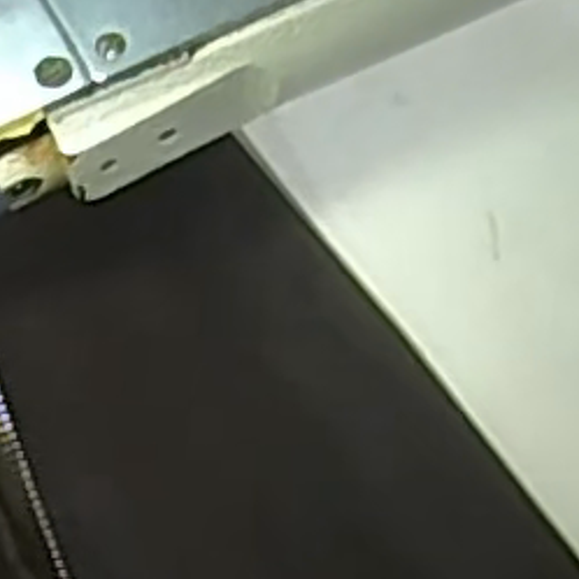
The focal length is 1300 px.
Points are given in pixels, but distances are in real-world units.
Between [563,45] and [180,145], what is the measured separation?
0.547 ft

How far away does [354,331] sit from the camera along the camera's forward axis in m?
0.352

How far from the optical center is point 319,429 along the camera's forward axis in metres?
0.333

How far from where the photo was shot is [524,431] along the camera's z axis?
34.7 centimetres

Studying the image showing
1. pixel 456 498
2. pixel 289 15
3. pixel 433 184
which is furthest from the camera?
pixel 433 184

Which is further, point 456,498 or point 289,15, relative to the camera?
point 456,498

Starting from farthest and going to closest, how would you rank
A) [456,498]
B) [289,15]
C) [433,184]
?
[433,184]
[456,498]
[289,15]

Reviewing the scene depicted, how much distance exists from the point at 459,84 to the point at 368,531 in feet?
0.444

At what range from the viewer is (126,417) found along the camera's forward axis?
311 millimetres

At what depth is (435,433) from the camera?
34.3cm

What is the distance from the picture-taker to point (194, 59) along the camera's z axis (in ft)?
0.783

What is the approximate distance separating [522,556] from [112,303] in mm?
121

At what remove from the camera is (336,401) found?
1.114 feet

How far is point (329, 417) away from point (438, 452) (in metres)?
0.030

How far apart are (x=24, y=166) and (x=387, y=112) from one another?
6.34 inches

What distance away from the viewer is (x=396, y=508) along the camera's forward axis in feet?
1.087

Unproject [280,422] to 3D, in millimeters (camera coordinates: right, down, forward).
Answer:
(-2, 33, 329)

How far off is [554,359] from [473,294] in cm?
2.9

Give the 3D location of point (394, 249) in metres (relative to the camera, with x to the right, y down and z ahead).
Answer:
(0.030, -0.011, 0.366)

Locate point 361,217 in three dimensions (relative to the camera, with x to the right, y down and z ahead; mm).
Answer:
(21, -21, 370)

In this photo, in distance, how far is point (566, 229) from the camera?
14.33 inches

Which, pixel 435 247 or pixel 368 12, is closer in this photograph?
pixel 368 12
